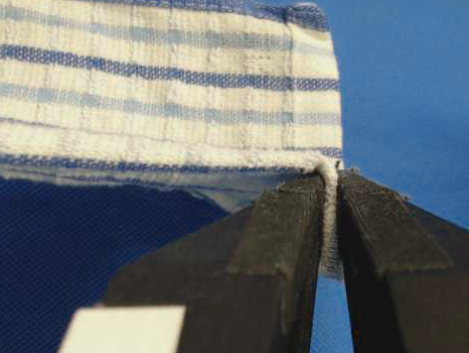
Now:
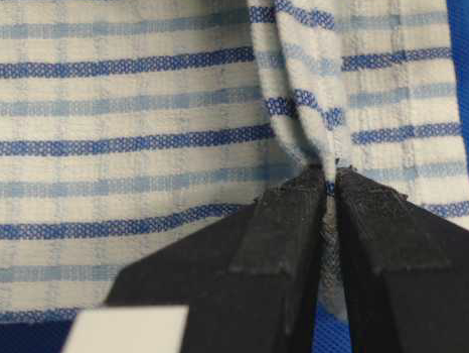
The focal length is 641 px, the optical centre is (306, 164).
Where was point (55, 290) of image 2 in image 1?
out of view
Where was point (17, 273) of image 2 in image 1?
out of view
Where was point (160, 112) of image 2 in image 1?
out of view
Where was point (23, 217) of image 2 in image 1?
out of view
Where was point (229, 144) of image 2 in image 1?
out of view
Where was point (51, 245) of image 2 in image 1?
out of view
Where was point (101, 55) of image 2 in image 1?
out of view
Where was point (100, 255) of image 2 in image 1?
out of view
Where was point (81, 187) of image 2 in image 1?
out of view
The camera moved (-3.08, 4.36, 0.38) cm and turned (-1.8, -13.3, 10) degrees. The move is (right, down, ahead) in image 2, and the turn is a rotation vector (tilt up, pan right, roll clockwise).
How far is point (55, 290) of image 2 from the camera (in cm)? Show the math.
Same point in image 1: out of view, so can't triangulate
Depth by eye ≈ 17.4 cm
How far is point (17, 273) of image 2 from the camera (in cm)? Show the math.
Same point in image 1: out of view, so can't triangulate
Depth by eye ≈ 17.4 cm
